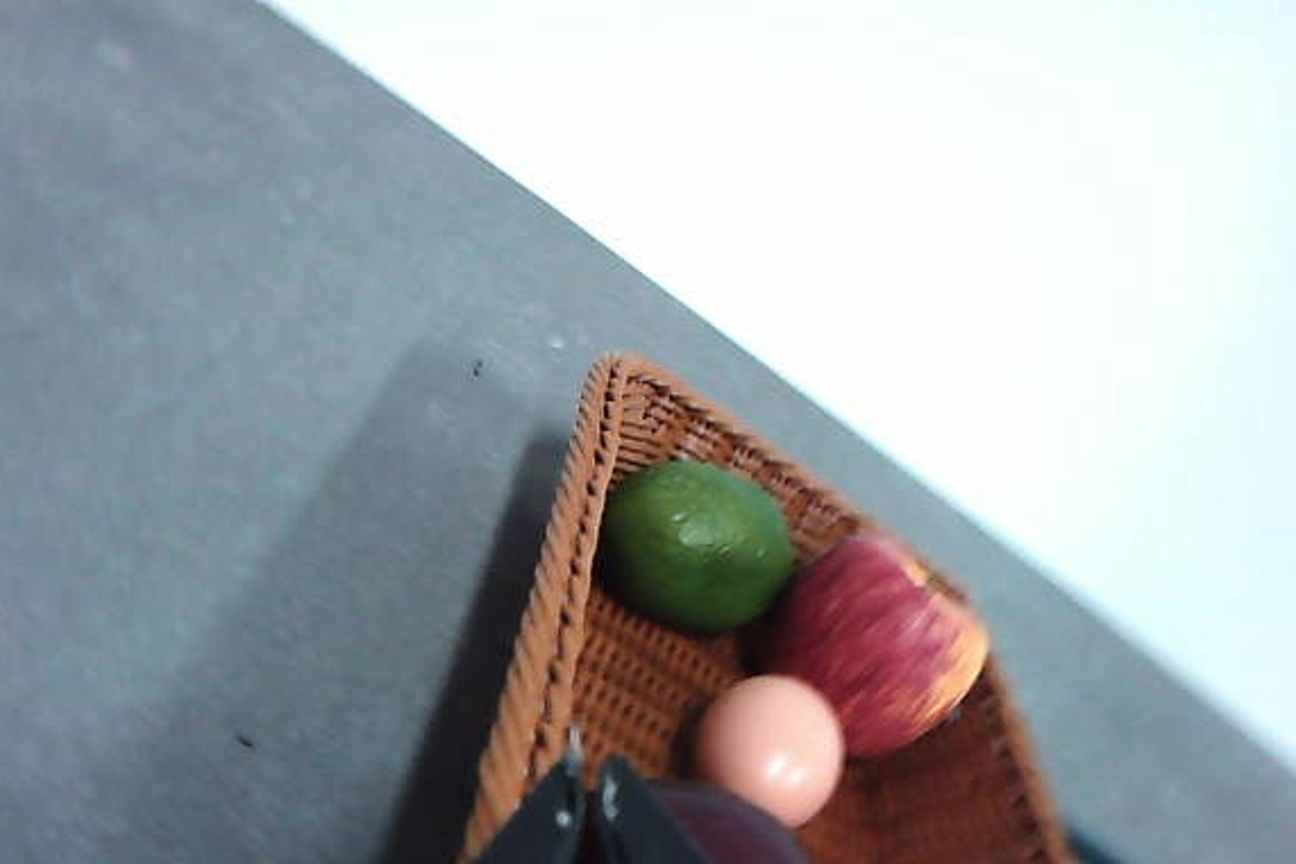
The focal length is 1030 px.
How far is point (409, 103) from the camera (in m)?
0.684
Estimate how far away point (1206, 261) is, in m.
0.680
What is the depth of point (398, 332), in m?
0.440
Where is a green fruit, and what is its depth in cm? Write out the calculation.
Location: (697, 543)
Edge pixels: (682, 626), (714, 466)
Span in pixels = √((714 − 682)² + (626 − 466)²) = 163 px
True span ≈ 5.7 cm
Distance from the camera = focal length × true span / span in pixels = 1030 × 5.7 / 163 = 36.0 cm
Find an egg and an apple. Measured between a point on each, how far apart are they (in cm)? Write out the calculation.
Egg: pixel (768, 738), depth ≈ 30.4 cm
Apple: pixel (884, 645), depth ≈ 34.8 cm
Offset in the image plane ≈ 5.2 cm
Depth offset = 34.8 − 30.4 = 4.4 cm
Distance = √(offset in the image plane² + depth offset²) = √(5.2² + 4.4²) = 6.8 cm
